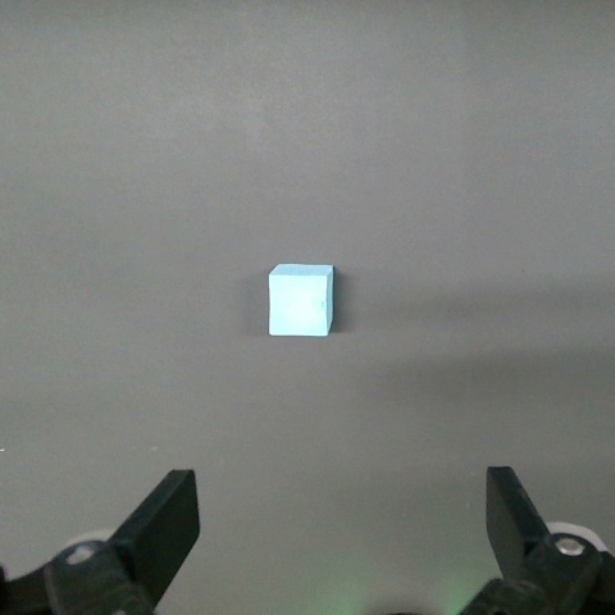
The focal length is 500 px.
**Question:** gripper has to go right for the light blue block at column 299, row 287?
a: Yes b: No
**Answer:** b

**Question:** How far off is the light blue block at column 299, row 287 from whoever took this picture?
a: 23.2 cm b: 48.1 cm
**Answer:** b

